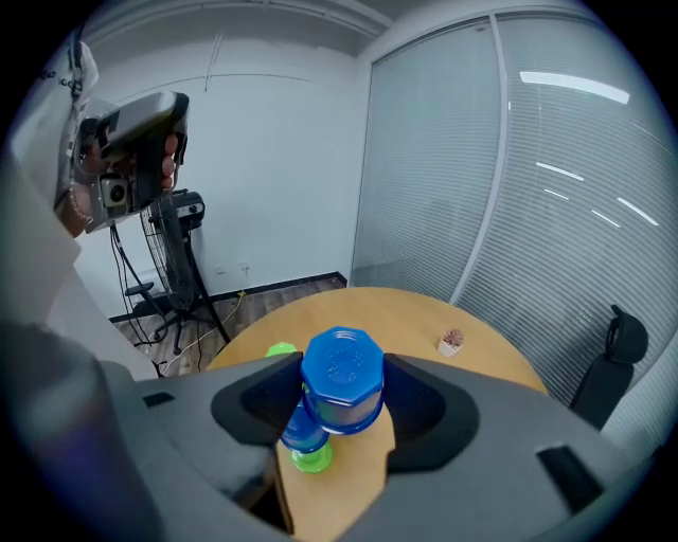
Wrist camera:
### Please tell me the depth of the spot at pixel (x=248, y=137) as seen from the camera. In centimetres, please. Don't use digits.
Ninety-five centimetres.

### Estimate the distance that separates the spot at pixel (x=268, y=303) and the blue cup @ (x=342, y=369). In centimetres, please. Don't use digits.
One hundred sixty-nine centimetres.

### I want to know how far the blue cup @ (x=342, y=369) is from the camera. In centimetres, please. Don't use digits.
Nine centimetres.

